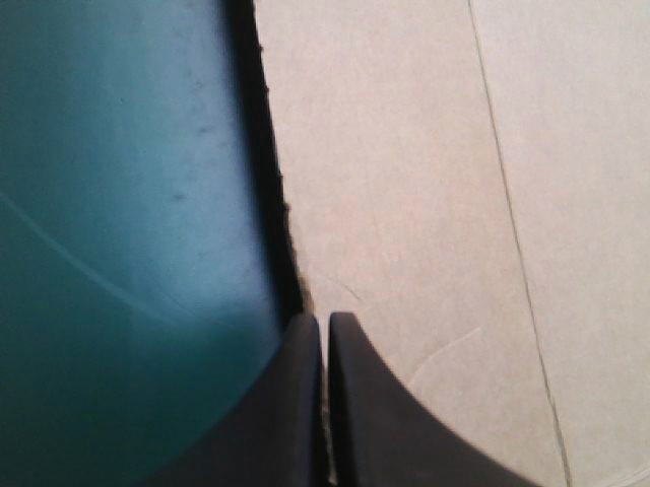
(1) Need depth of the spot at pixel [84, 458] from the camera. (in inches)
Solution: 5.7 inches.
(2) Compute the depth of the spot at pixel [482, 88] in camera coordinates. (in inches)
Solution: 8.3 inches.
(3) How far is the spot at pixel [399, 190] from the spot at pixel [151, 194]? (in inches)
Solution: 3.5 inches.
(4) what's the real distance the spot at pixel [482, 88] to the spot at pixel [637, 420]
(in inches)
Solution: 6.3 inches.
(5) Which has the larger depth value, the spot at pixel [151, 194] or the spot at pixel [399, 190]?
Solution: The spot at pixel [399, 190].
